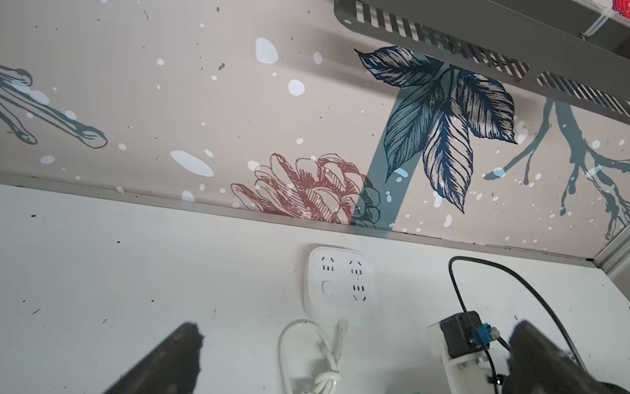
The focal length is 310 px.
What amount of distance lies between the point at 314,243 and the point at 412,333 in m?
0.189

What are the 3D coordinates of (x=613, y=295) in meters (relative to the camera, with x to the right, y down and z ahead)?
(0.632, 0.195, 0.617)

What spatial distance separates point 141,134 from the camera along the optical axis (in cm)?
47.9

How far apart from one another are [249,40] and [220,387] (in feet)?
1.225

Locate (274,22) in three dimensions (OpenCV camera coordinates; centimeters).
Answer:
(-5.1, -21.0, 39.1)

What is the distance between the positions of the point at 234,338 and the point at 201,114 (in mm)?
279

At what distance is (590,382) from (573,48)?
301 mm

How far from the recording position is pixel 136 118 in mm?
462

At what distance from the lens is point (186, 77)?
0.431 m

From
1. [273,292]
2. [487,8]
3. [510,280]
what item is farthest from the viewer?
[510,280]

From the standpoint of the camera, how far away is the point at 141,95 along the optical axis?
443 millimetres

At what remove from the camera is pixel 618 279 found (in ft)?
2.263

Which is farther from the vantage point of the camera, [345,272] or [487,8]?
[345,272]

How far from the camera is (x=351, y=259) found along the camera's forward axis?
47.5cm

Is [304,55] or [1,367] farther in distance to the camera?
[304,55]

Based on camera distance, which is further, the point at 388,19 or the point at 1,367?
the point at 1,367

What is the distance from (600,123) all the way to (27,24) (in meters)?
0.854

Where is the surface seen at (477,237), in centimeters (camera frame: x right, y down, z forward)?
(35.5, 8.1, 65.4)

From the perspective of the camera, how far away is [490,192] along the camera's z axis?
58.4 centimetres

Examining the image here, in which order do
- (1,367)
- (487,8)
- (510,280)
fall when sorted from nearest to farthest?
(487,8), (1,367), (510,280)

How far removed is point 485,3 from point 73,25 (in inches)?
17.86

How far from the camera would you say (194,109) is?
1.505 ft

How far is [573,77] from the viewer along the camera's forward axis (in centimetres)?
27.2
